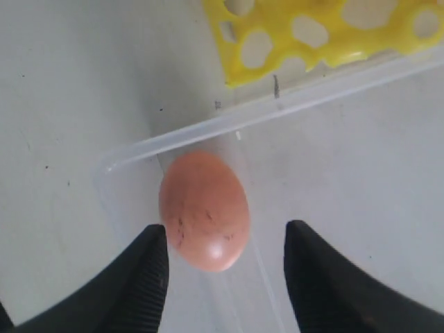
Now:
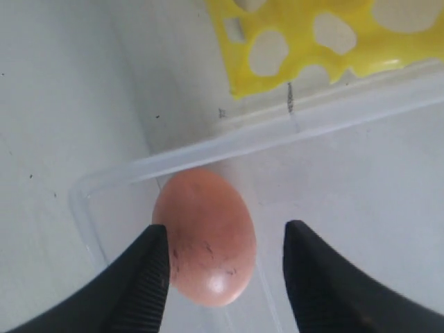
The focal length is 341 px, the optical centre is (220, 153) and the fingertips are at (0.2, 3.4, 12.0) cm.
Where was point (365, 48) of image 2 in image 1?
[336, 42]
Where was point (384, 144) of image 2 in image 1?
[355, 124]
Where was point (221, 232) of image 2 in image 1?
[219, 201]
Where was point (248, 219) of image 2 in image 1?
[241, 191]
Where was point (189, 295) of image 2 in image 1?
[192, 261]
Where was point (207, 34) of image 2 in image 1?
[203, 35]
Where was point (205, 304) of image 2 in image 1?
[206, 269]
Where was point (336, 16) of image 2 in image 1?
[311, 18]
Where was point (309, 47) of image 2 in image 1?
[289, 42]
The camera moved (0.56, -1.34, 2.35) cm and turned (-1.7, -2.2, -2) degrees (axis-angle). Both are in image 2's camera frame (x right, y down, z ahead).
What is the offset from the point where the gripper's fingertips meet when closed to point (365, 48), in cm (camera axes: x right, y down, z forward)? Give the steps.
Match in image 1: (336, 42)
Lens distortion: small, but there's too little parallax to triangulate reliably
Estimated depth ≈ 12.9 cm
Right of the camera = (x - centre x) · depth / focal length = (365 - 220) · 12.9 / 341 = 5.5 cm
Down from the camera = (y - centre y) · depth / focal length = (48 - 153) · 12.9 / 341 = -4.0 cm
Offset = (right, down, depth) - fingertips = (5.5, -4.0, 12.9) - (0.2, 3.4, 12.0) = (5.3, -7.4, 0.9) cm
Between the fingers? no
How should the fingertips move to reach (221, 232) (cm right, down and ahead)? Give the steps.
Match in image 1: (219, 201)
Lens distortion: small
Without the rotation = (219, 201) rotated by (1.7, 2.2, 2) degrees = (231, 191)
Shift in y = 191 - 232 = -41 px
Pixels from centre = 191 - 153 = 38 px
Depth = (focal length · move down - pixels from centre · move ahead) / shift = (341 · (-1.34) - 38 · 2.35) / (-41) = (-456.94 - 89.3) / (-41) = -546.24 / (-41) = 13.3 cm
Right of the camera = (x - centre x) · depth / focal length = (221 - 220) · 13.3 / 341 = 0.0 cm
Down from the camera = (y - centre y) · depth / focal length = (232 - 153) · 13.3 / 341 = 3.1 cm
Offset = (right, down, depth) - fingertips = (0.0, 3.1, 13.3) - (0.2, 3.4, 12.0) = (-0.2, -0.3, 1.3) cm
Between the fingers? maybe
